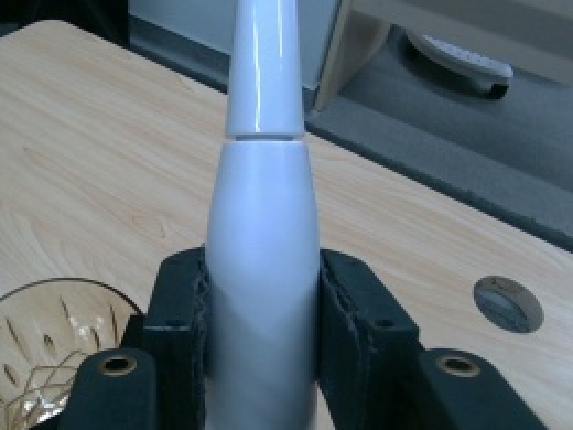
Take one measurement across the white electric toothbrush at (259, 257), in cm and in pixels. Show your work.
Physical size ≈ 2.2 cm
Opposite edges: (205, 257), (318, 259)
Size in the image = sqrt((318 - 205)^2 + (259 - 257)^2) = 113 px
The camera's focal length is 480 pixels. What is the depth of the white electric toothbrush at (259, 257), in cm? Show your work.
Depth = focal length * physical size / size in the image = 480 * 2.2 / 113 = 9.3 cm
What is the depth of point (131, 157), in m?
0.402
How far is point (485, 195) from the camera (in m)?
1.315
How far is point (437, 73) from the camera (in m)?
1.689
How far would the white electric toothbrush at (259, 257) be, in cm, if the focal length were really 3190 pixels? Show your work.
Depth = focal length * physical size / size in the image = 3190 * 2.2 / 113 = 62.1 cm
